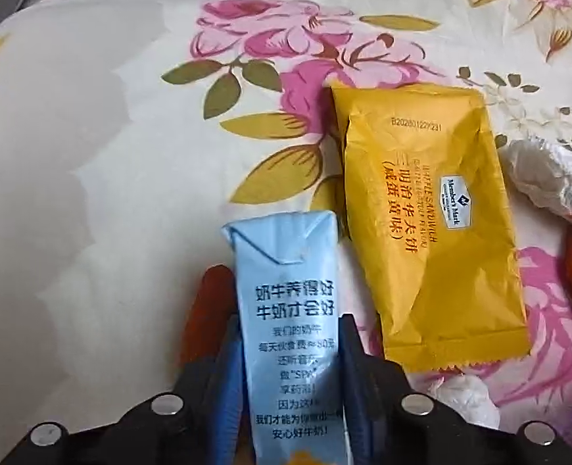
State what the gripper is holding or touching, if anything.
The gripper's black fingers are around a light blue carton with Chinese text on it.
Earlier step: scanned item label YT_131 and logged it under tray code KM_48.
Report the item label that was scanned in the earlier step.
The item label scanned earlier was YT_131.
Relative to the camera, is pixel column 117, row 82 nearer than the blue milk carton at pixel column 292, row 354? Answer yes or no.
No.
What distance is pixel column 473, row 285 from the camera at? Report lengths in m.
0.15 m.
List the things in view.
Blue carton, yellow packet, white crumpled items, reddish object, floral tablecloth, black gripper
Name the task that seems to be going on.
Picking up a drink carton
Checking: how far is pixel column 163, row 224 from my camera right now? Report lengths in m.
0.17 m.
